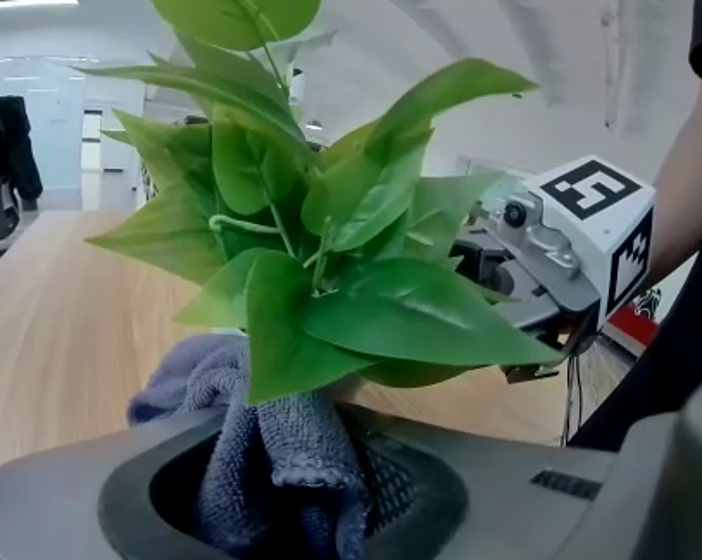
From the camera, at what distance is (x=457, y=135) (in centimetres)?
556.5

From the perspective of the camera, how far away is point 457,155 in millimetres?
5876

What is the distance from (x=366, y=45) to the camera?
12.702 feet

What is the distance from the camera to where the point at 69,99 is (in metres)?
1.98

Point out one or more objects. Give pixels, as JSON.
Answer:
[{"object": "cloth", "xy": [263, 435]}]
